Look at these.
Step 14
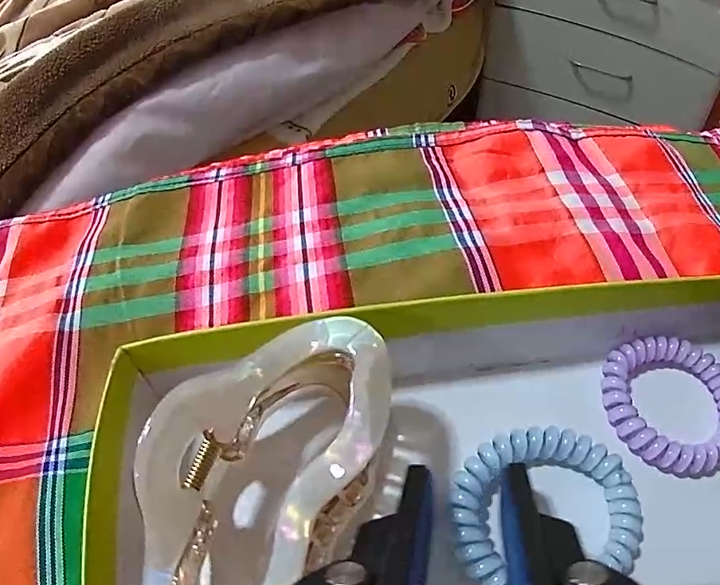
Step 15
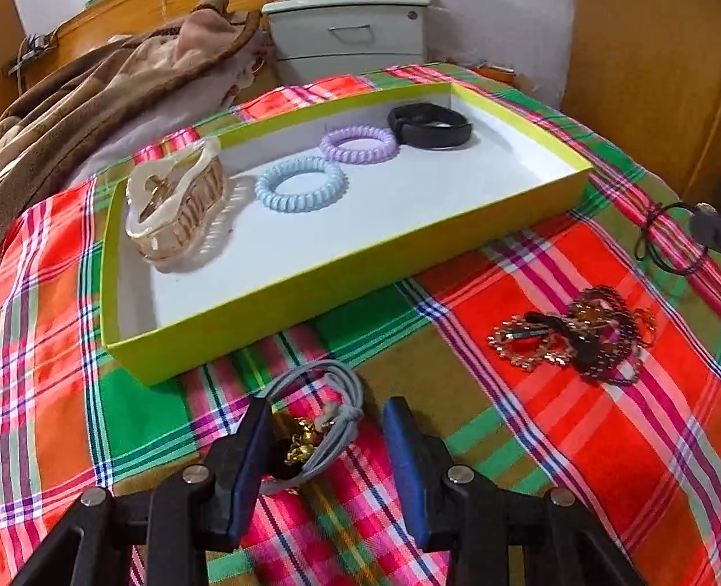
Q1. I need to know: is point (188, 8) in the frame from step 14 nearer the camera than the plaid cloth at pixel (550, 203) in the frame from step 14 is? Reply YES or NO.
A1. NO.

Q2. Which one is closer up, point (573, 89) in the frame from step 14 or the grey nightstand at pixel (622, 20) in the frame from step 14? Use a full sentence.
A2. Of point (573, 89) in the frame from step 14 and the grey nightstand at pixel (622, 20) in the frame from step 14, the camera is closer to the grey nightstand at pixel (622, 20) in the frame from step 14.

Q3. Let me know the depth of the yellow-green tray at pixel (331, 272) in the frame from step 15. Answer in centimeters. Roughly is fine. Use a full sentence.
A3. The distance between the lens and the yellow-green tray at pixel (331, 272) in the frame from step 15 is 13 centimeters.

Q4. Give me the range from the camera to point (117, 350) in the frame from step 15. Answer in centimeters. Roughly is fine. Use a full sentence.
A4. From the lens, point (117, 350) in the frame from step 15 is about 11 centimeters away.

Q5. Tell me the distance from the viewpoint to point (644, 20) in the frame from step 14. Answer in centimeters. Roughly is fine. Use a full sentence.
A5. Point (644, 20) in the frame from step 14 has a depth from the camera of 57 centimeters.

